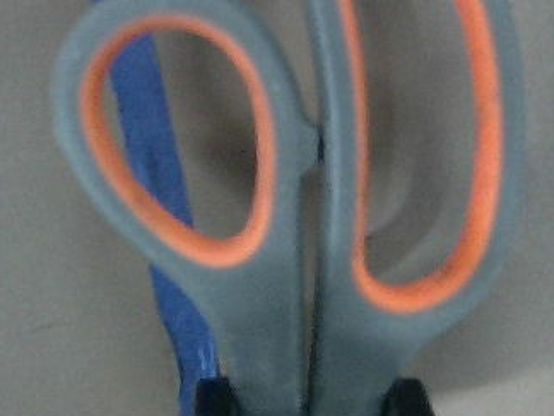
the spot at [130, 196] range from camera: 128 mm
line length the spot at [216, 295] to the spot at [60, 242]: 45 mm
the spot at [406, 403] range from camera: 134 mm
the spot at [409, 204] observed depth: 165 mm
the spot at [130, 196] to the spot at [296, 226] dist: 27 mm
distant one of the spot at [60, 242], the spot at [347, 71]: The spot at [60, 242]
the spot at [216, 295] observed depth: 129 mm
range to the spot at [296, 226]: 129 mm
